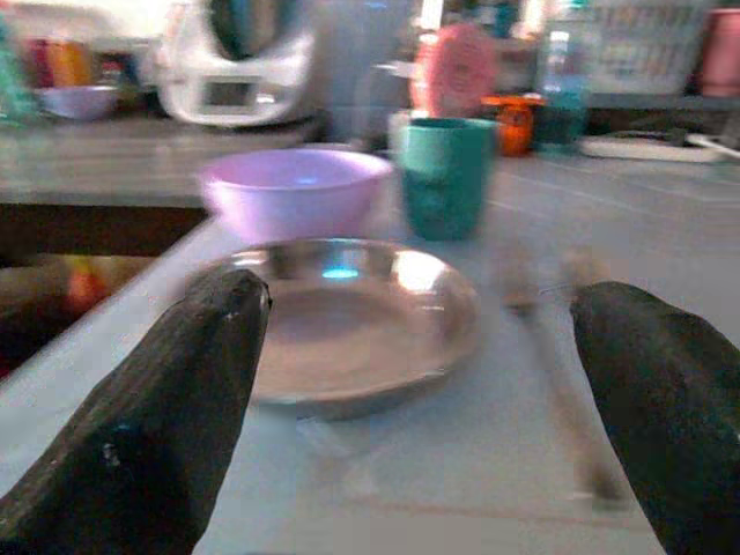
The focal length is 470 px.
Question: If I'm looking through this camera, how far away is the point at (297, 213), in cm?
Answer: 32.4 cm

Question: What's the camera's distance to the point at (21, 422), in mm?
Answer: 199 mm

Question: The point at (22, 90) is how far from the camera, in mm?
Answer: 918 mm

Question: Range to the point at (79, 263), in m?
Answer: 1.177 m

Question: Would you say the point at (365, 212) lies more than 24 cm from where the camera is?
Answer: yep

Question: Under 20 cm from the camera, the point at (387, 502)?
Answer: yep

